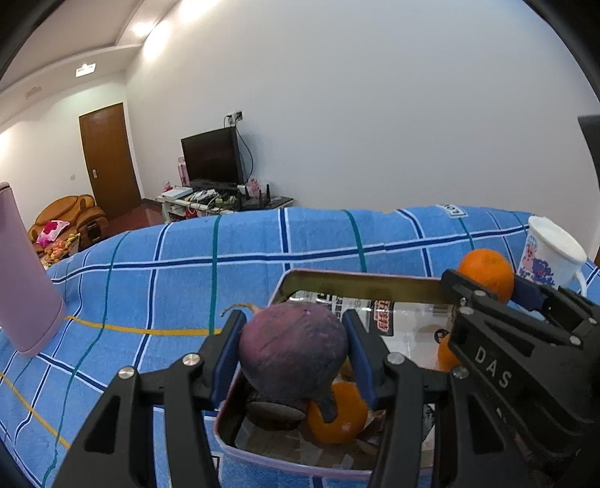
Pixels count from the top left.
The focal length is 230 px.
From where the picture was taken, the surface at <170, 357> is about 17.2 cm away.
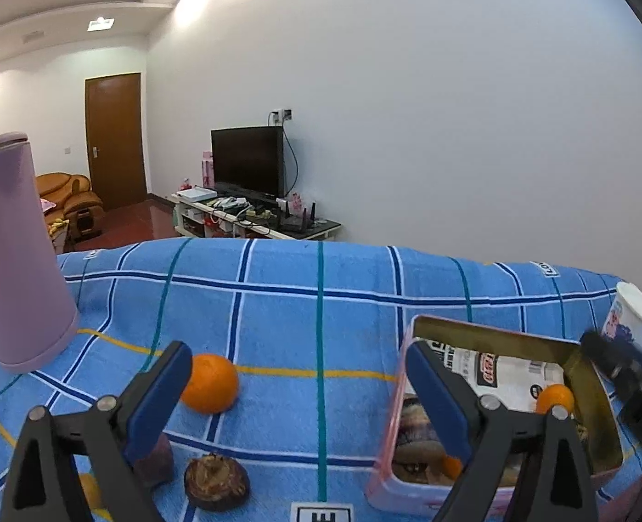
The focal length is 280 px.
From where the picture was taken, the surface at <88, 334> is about 21.6 cm away.
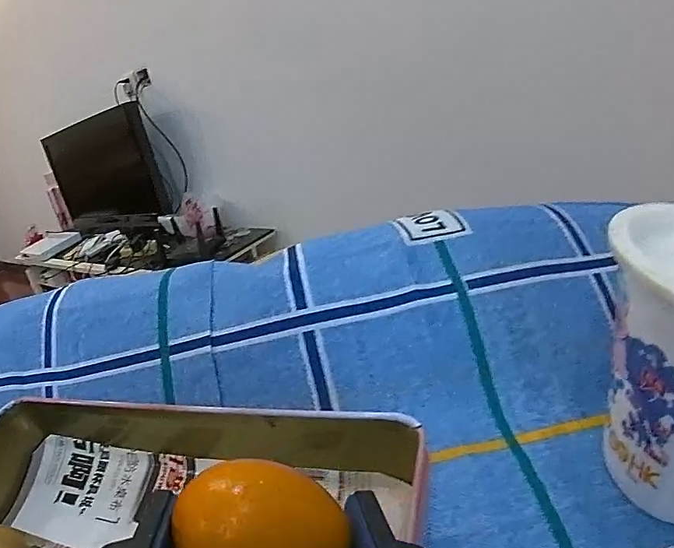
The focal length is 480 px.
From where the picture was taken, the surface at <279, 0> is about 117.1 cm away.
